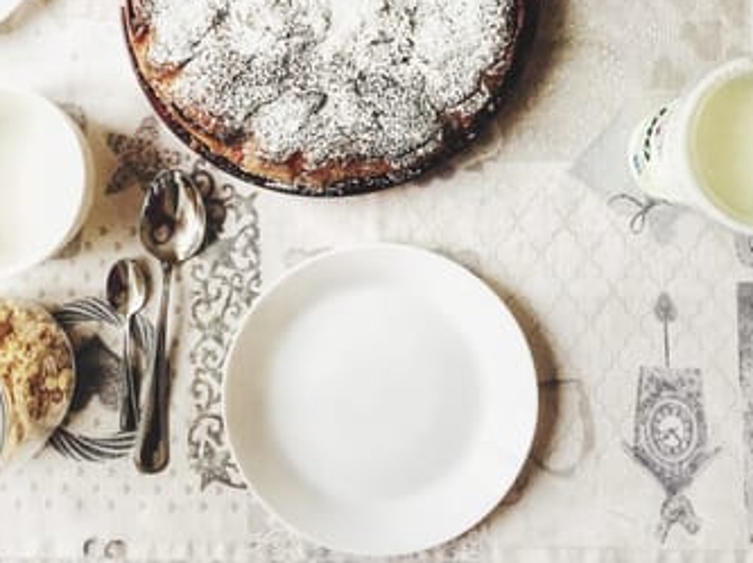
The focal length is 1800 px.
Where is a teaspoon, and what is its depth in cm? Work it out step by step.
Pixel: (170, 249)
Edge pixels: (150, 471), (177, 170)
Size in the image = √((177 − 150)² + (471 − 170)²) = 302 px
Actual size ≈ 19.1 cm
Depth = focal length × actual size / size in the image = 1800 × 19.1 / 302 = 113.8 cm
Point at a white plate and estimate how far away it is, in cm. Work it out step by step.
Pixel: (381, 399)
Edge pixels: (224, 392), (534, 408)
Size in the image = √((534 − 224)² + (408 − 392)²) = 310 px
Actual size ≈ 19.6 cm
Depth = focal length × actual size / size in the image = 1800 × 19.6 / 310 = 113.8 cm
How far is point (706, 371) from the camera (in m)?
1.138
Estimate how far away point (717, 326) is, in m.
1.139
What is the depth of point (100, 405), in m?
1.148
